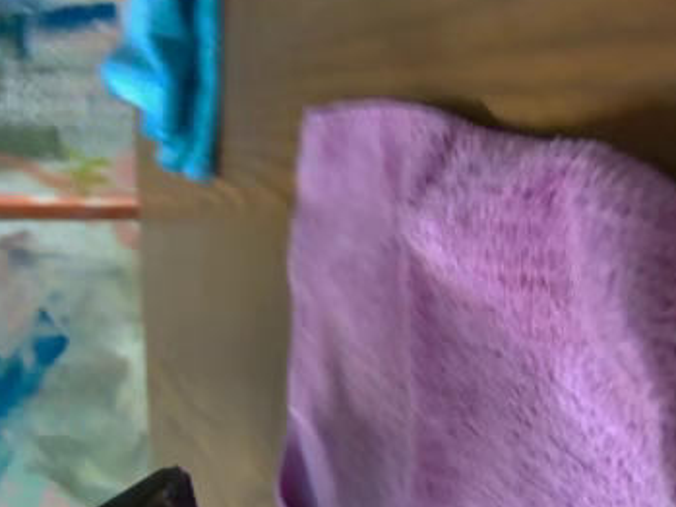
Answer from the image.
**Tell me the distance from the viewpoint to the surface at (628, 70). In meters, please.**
Estimated at 0.137 m.

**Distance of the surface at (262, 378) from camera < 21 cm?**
No.

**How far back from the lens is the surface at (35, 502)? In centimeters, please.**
It's 112.3 cm away.

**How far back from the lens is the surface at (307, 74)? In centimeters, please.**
31.6 cm.

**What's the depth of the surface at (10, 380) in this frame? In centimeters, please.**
Somewhere near 109.5 cm.

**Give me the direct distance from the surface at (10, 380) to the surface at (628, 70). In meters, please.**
1.152 m

